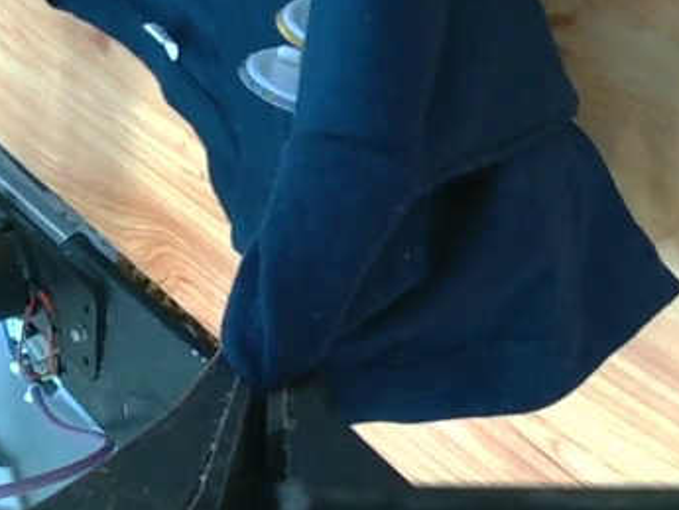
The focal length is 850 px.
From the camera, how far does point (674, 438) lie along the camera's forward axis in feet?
0.846

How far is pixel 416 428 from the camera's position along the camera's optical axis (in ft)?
1.108

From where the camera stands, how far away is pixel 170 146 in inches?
16.26

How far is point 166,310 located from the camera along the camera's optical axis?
468mm

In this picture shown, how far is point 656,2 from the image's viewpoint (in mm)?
229

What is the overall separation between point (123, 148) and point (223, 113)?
0.104 m

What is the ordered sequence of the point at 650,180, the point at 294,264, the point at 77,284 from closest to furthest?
1. the point at 294,264
2. the point at 650,180
3. the point at 77,284

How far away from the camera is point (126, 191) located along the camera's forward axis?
456 millimetres

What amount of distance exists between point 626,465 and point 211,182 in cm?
21.1

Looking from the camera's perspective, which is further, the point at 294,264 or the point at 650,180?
the point at 650,180

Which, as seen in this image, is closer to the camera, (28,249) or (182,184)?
(182,184)

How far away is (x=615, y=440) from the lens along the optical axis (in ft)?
0.897

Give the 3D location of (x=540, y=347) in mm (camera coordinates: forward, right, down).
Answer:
(182, 43, 20)

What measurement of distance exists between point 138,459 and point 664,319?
0.648ft

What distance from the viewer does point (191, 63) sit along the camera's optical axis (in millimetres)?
371

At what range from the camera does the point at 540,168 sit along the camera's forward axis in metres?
0.181

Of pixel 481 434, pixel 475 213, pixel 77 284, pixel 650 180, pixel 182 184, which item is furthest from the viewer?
pixel 77 284

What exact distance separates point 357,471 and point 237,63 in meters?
0.280

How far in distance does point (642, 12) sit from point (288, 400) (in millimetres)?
172

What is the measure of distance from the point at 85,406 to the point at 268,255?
464mm

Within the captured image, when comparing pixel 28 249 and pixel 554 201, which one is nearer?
pixel 554 201

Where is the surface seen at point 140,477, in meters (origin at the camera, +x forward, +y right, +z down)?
(0.085, -0.020, 0.023)

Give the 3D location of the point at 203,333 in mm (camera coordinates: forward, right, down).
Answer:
(454, -74, 42)
